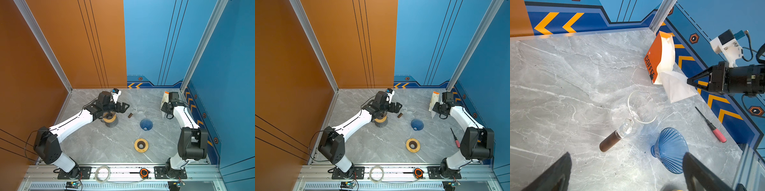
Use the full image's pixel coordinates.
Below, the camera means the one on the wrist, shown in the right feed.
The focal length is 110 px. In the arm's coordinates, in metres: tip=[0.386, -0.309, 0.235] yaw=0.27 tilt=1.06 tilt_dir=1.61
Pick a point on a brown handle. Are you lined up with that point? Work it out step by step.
Brown handle: pixel (610, 141)
Spot straight below the gripper: (590, 166)
Error right in the image: about 0.025 m
Error up in the image: about 0.040 m
Image right, in the arm's axes = (cos(yaw), sin(yaw)) = (cos(0.27), sin(0.27)) = (0.964, 0.267)
Image up, in the arm's axes = (-sin(yaw), cos(yaw)) = (-0.267, 0.964)
Move = error right * image right + error up * image up = 0.025 * (0.964, 0.267) + 0.040 * (-0.267, 0.964) = (0.013, 0.045) m
Goal = tip + move = (0.386, -0.309) + (0.013, 0.045) = (0.399, -0.264) m
Distance to move = sqrt(0.013^2 + 0.045^2) = 0.047 m
Lined up (within 0.02 m)? 0.047 >= 0.02, so no
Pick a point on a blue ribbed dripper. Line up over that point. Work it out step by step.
Blue ribbed dripper: pixel (672, 149)
Spot straight below the gripper: (590, 166)
Error right in the image: about 0.197 m
Error up in the image: about 0.035 m
Image right, in the arm's axes = (cos(yaw), sin(yaw)) = (cos(0.27), sin(0.27)) = (0.964, 0.267)
Image up, in the arm's axes = (-sin(yaw), cos(yaw)) = (-0.267, 0.964)
Move = error right * image right + error up * image up = 0.197 * (0.964, 0.267) + 0.035 * (-0.267, 0.964) = (0.181, 0.086) m
Goal = tip + move = (0.386, -0.309) + (0.181, 0.086) = (0.567, -0.223) m
Distance to move = sqrt(0.181^2 + 0.086^2) = 0.200 m
Lined up before moving (within 0.02 m)? 0.200 >= 0.02, so no
